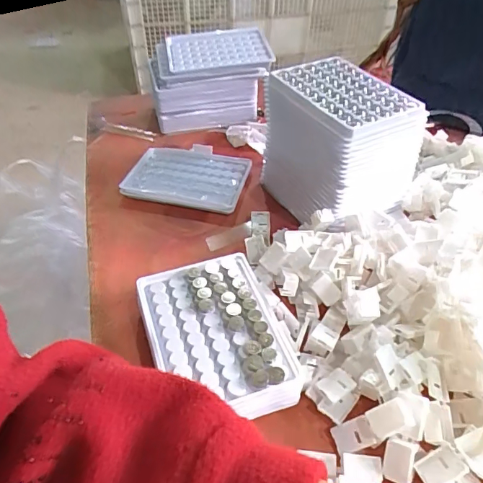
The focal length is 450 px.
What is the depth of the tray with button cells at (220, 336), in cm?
34.2
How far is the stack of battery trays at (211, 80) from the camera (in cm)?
58.5
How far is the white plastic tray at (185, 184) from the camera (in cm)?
51.6
